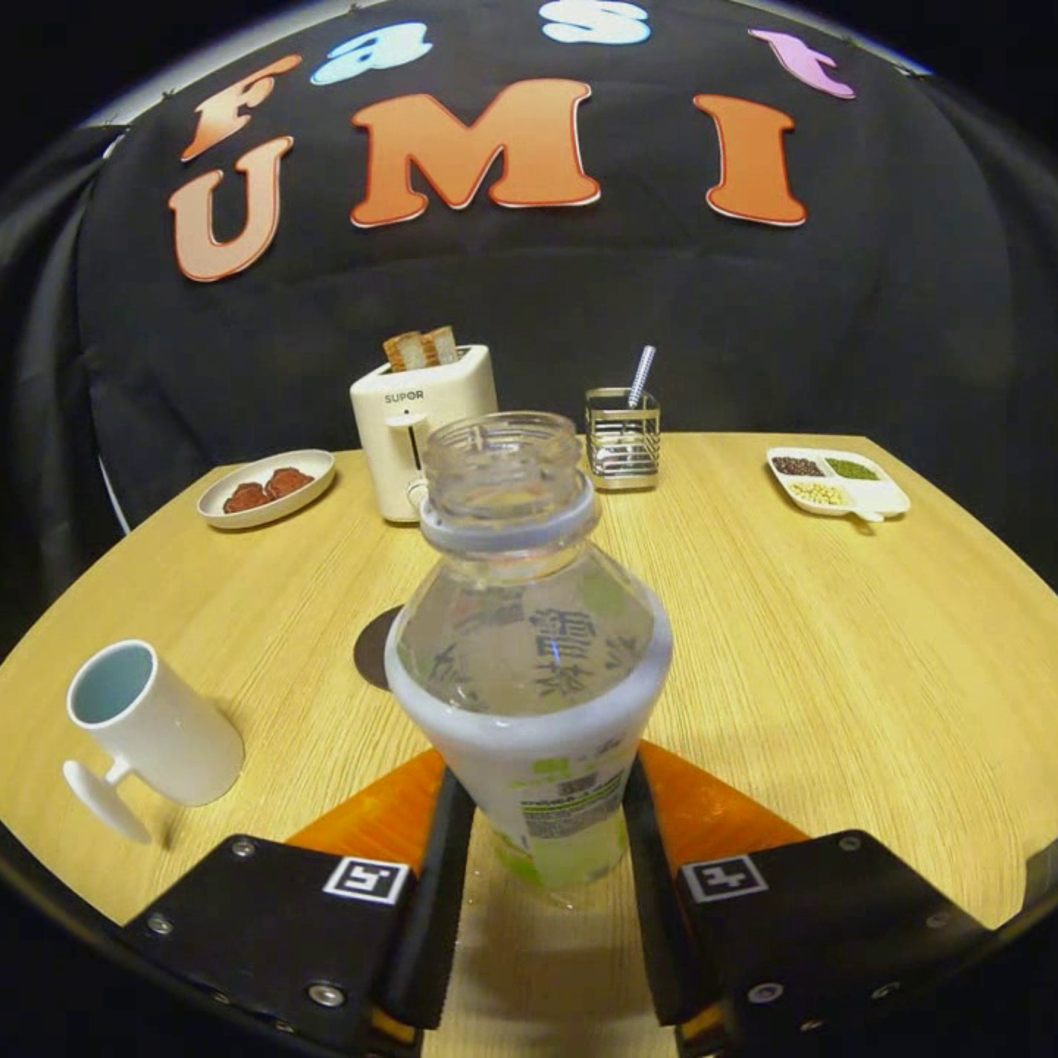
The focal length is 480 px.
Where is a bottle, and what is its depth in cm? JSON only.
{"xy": [529, 661], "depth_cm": 7.9}
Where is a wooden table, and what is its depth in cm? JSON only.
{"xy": [847, 648], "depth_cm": 25.4}
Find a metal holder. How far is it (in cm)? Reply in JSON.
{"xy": [622, 438], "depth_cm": 48.0}
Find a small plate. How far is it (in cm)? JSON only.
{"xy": [266, 490], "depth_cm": 52.7}
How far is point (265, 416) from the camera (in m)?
0.697
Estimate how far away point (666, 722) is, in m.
0.228
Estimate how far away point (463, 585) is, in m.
0.082
